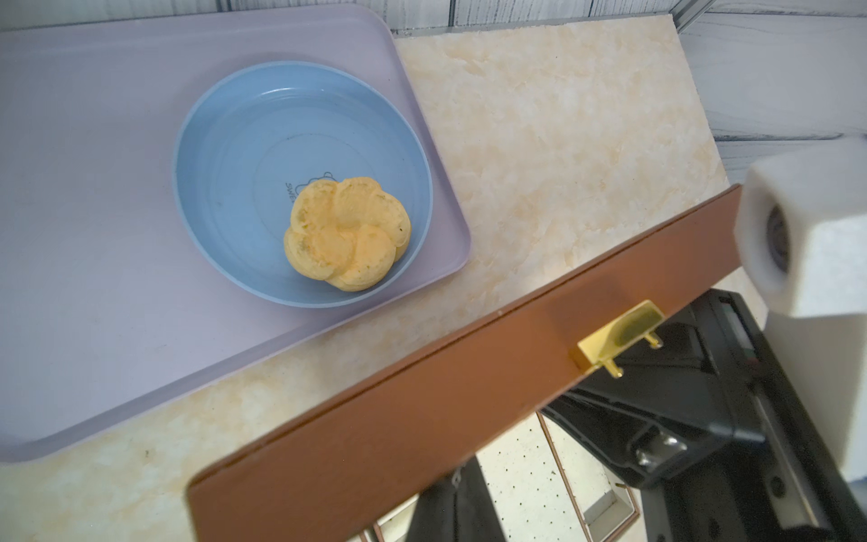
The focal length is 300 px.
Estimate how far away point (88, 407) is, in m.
0.207
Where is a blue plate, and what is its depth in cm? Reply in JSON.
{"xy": [290, 123], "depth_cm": 26.7}
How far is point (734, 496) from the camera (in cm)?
10.6
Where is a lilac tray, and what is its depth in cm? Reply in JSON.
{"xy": [128, 324], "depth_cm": 22.1}
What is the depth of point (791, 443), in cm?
10.1
